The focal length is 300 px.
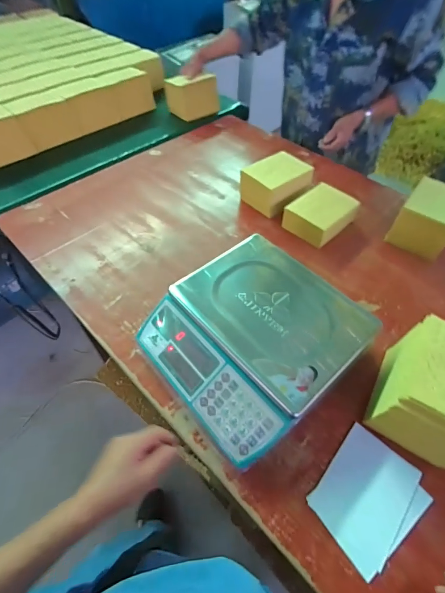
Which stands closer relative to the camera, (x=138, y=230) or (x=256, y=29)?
(x=138, y=230)

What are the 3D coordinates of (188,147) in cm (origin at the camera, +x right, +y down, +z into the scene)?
(-11.4, -50.7, 103.2)

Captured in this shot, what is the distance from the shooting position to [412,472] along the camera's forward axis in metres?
0.459

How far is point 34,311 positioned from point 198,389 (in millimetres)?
1198

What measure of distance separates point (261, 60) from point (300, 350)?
7.327ft

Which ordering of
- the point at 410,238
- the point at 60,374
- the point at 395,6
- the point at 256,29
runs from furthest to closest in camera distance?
the point at 60,374
the point at 256,29
the point at 395,6
the point at 410,238

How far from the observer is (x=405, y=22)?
797 mm

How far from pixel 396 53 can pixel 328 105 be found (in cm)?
20.3

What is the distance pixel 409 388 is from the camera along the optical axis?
41.6 cm

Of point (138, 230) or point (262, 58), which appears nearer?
point (138, 230)

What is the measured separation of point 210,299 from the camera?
525 mm

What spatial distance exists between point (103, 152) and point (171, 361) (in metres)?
0.794

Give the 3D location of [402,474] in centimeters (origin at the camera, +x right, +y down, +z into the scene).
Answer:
(27.1, 26.9, 45.8)

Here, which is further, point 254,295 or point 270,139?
point 270,139

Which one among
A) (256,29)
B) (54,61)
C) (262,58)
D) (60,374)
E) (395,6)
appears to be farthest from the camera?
(262,58)

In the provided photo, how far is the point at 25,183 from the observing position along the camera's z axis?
2.939 feet

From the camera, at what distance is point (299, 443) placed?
0.484m

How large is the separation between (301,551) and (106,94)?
1.280 metres

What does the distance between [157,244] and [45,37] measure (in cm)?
129.6

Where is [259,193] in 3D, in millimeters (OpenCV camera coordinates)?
(94, -263, 773)

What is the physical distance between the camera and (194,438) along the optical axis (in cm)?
48.2

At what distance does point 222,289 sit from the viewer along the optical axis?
53.5 cm

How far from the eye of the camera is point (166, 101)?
1.148 meters
